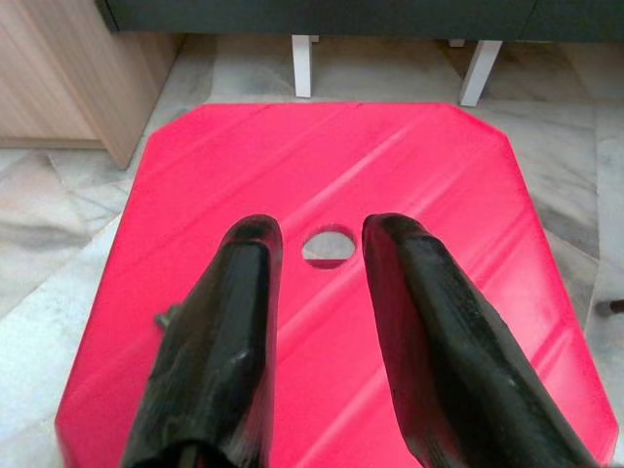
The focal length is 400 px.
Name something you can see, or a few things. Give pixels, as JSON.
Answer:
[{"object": "keys", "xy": [166, 317]}]

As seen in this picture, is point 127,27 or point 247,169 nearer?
point 247,169

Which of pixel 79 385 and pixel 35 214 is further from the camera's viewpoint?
pixel 35 214

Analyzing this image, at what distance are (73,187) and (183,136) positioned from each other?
0.665 m

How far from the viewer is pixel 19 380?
60.7 centimetres

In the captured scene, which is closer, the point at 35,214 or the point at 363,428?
the point at 363,428

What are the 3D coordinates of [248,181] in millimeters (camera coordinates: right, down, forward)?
(-40, -31, 258)

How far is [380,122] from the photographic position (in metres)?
0.286

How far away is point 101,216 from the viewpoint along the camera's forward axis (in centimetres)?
77.5

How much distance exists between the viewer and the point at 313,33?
28.82 inches

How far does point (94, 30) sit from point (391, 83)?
0.638 metres

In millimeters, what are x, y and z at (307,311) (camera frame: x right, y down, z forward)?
(-1, 42, 202)

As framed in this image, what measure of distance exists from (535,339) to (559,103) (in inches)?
36.71

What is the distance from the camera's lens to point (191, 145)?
0.281 m

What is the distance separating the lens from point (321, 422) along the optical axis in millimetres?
173

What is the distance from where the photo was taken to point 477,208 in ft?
0.789

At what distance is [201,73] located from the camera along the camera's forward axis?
101.5cm
